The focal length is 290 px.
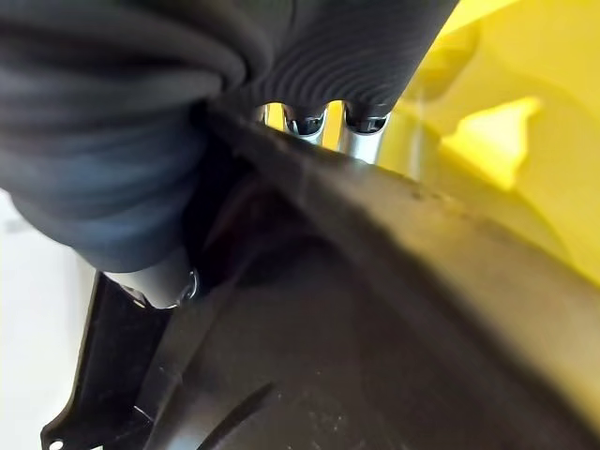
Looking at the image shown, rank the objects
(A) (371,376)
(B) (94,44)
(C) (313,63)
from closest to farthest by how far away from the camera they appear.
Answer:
(B) (94,44) < (C) (313,63) < (A) (371,376)

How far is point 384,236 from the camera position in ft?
0.221

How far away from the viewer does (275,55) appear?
0.192 feet

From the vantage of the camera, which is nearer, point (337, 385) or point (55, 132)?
point (55, 132)

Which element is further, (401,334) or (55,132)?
(401,334)

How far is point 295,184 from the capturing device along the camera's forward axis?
0.077 m

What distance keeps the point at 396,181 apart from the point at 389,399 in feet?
0.194

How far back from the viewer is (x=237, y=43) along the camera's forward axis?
0.050m

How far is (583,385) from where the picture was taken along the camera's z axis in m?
0.050

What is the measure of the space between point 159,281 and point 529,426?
9.0 cm

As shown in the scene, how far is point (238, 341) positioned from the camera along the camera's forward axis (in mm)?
123

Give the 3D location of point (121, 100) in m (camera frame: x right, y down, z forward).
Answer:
(-0.022, -0.018, 0.040)

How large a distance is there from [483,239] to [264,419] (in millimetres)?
94

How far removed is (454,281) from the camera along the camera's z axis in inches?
2.43

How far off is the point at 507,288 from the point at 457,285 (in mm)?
11

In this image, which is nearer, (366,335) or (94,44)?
(94,44)

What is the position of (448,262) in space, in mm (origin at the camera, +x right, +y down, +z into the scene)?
(35, 5, 64)

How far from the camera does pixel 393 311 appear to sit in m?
0.079

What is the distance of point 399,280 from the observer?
0.225 feet

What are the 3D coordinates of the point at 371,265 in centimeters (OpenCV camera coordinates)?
(2.1, 0.7, 7.3)

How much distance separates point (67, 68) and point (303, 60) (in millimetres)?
43

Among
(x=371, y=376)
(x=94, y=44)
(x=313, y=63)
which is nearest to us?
(x=94, y=44)

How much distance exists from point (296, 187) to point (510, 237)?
0.057 meters
